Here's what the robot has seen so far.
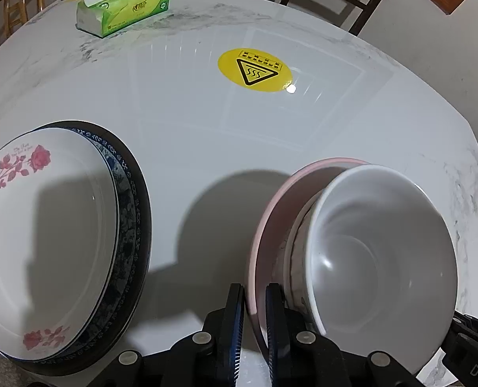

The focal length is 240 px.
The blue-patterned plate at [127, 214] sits 15 cm from the camera.
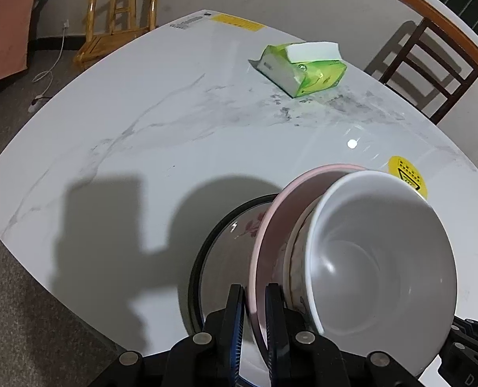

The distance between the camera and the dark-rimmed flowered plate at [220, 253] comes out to 18 cm.
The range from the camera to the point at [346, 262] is 15 cm.
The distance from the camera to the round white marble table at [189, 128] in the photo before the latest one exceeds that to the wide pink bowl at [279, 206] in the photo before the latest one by 9 cm.
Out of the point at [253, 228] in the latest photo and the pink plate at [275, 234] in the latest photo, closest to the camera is the pink plate at [275, 234] in the latest photo.
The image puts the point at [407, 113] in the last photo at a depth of 47 cm.
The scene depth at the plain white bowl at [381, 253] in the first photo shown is 15 cm.
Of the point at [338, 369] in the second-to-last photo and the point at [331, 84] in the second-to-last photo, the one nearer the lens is the point at [338, 369] in the second-to-last photo.
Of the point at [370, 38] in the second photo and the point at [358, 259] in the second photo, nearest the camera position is the point at [358, 259] in the second photo.
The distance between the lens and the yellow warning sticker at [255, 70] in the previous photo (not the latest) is 28 cm.
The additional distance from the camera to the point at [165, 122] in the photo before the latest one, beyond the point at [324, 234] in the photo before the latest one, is 7 cm.
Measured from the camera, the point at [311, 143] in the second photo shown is 33 cm away.
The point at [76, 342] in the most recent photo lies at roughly 58 cm from the camera.
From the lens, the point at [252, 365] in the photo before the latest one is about 15 cm away.
